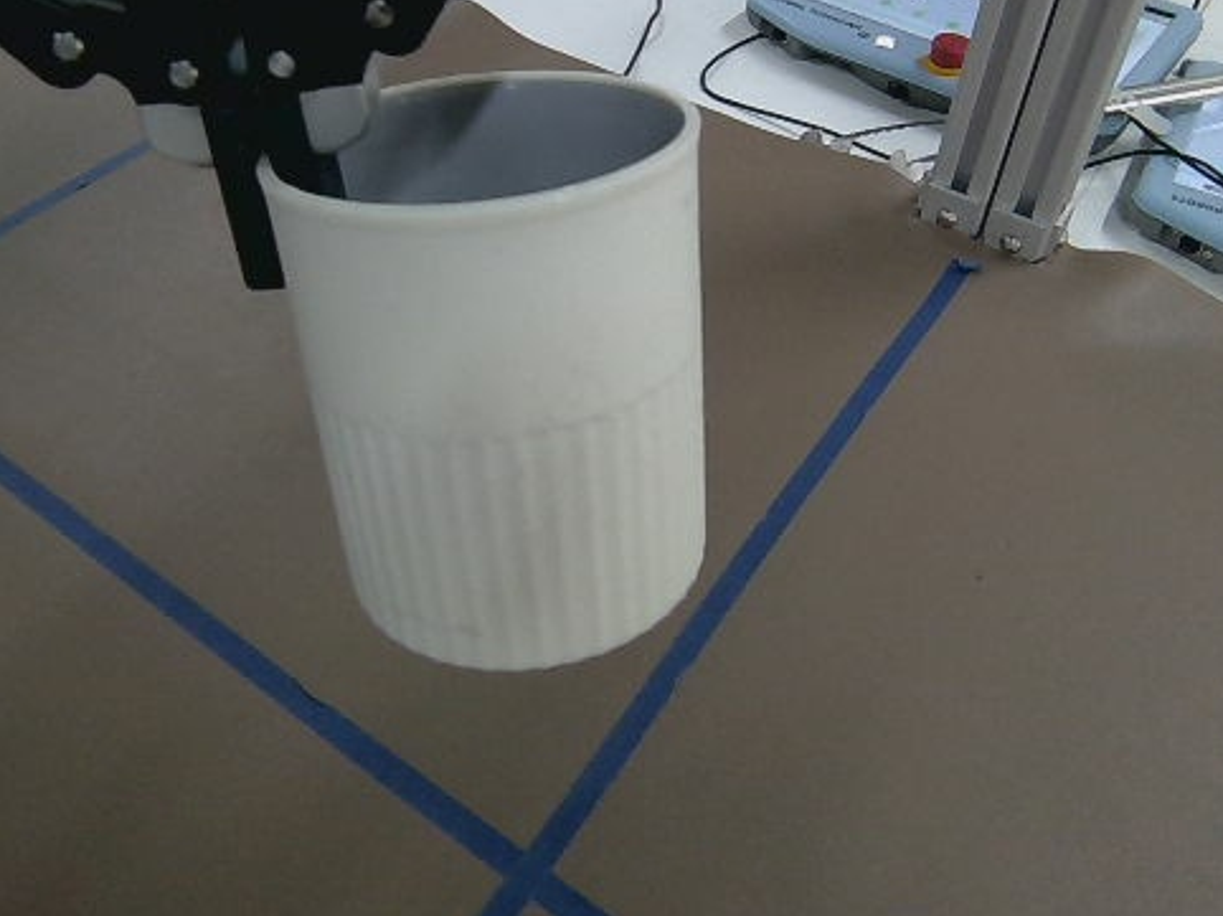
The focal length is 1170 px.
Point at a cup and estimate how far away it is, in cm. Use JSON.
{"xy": [493, 287], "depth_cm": 20.1}
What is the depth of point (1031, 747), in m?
0.39
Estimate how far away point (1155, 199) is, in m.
0.74
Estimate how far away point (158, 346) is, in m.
0.52
